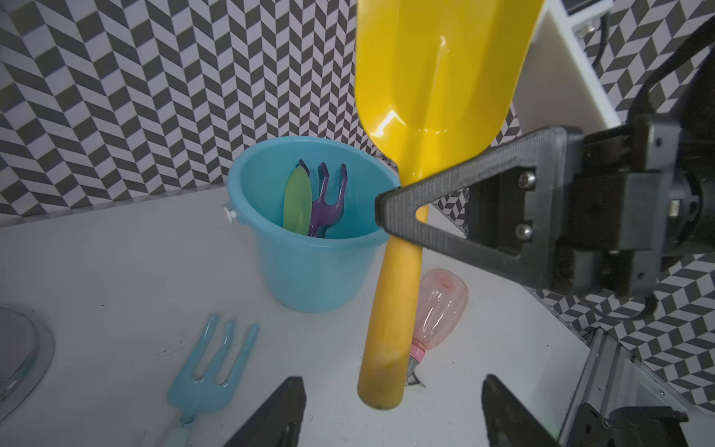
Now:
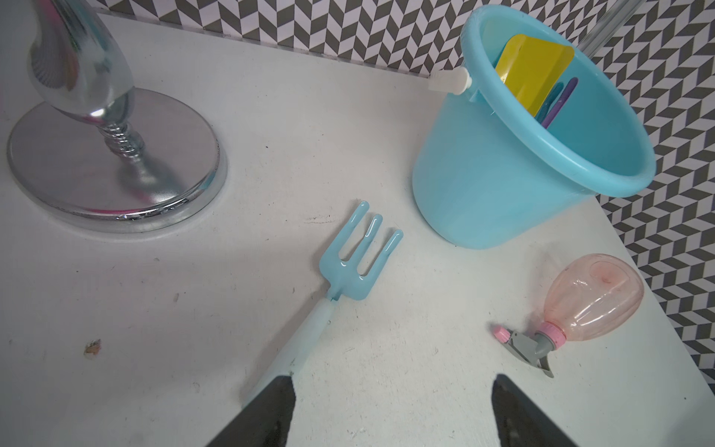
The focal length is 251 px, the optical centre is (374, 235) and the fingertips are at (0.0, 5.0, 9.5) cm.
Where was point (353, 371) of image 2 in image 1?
out of view
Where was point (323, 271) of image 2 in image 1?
[174, 400]
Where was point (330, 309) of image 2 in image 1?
[183, 435]
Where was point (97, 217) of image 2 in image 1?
out of view
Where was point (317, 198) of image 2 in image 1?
[167, 330]
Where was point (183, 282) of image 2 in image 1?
out of view
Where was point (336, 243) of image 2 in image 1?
[187, 366]
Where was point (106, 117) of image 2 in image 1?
out of view
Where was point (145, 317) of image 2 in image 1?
out of view
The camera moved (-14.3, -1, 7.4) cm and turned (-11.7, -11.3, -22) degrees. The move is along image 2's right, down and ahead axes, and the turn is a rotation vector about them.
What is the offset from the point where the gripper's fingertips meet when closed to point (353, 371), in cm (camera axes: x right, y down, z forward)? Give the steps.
In image 1: out of view, so can't triangulate
Depth: about 24.1 cm
Right of the camera: about -2.0 cm
Down from the camera: about 12.3 cm
Offset = (right, down, depth) - fingertips = (-2.0, 12.3, 24.1) - (0.0, 5.0, 9.5) = (-2.0, 7.3, 14.6) cm
Between the fingers? no
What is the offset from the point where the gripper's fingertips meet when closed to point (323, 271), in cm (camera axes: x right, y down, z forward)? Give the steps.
In image 1: (174, 400)
Lens distortion: small
Without the rotation = (174, 400) rotated by (11.7, 11.3, 22) degrees = (226, 261)
Disparity in x = 226 - 323 = -97 px
Pixels from centre = 226 - 374 = -148 px
Depth = (focal length * move right - pixels from centre * move ahead) / disparity = (251 * (-14.3) - (-148) * 7.4) / (-97) = (-3589.3 - (-1095.2)) / (-97) = -2494.1 / (-97) = 25.7 cm
Right of the camera: about -5.2 cm
Down from the camera: about 3.5 cm
Offset = (right, down, depth) - fingertips = (-5.2, 3.5, 25.7) - (0.0, 5.0, 9.5) = (-5.2, -1.5, 16.2) cm
Between the fingers? no
